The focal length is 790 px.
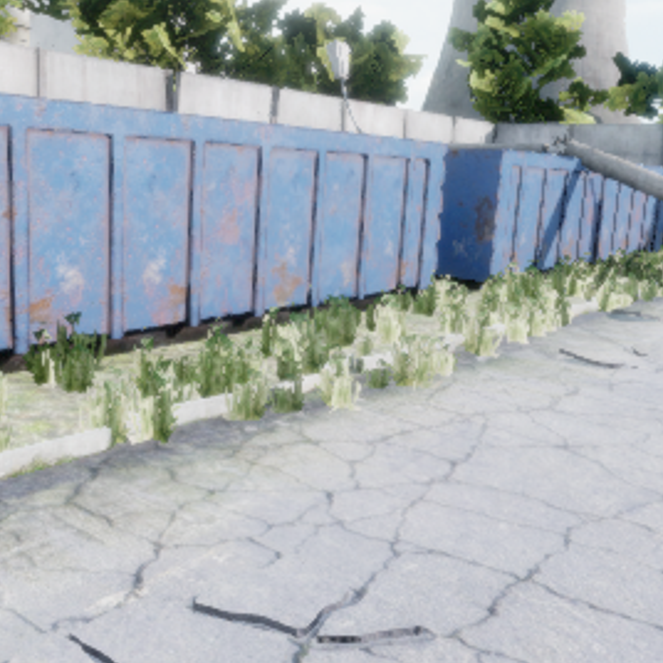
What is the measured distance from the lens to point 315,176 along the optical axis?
926cm

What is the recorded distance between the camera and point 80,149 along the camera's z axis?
21.8ft

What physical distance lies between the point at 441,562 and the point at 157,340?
15.6 ft

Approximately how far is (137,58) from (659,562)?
57.8ft

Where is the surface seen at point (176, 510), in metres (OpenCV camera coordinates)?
(-0.84, 0.96, 4.21)

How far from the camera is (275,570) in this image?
3.60m

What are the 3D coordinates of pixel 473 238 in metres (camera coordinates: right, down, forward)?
(2.27, -1.52, 13.14)

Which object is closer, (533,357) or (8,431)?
(8,431)

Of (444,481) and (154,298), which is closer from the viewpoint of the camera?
(444,481)

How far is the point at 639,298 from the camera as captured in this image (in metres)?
13.4

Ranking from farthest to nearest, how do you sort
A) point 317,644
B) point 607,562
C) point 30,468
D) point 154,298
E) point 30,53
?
point 30,53 > point 154,298 > point 30,468 > point 607,562 > point 317,644

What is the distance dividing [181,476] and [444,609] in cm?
187

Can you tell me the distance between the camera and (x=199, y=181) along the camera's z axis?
305 inches

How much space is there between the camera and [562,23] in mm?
29649

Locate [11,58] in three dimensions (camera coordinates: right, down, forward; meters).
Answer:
(-5.55, -4.72, 13.18)

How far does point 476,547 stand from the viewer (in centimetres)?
408

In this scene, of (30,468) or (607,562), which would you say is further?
(30,468)

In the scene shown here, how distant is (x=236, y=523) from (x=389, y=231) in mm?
7141

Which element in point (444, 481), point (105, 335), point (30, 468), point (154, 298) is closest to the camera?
point (30, 468)

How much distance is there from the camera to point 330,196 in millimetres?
9572

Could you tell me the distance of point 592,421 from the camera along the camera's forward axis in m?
6.40

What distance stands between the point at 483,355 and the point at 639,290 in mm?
6101

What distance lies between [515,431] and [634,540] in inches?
68.9
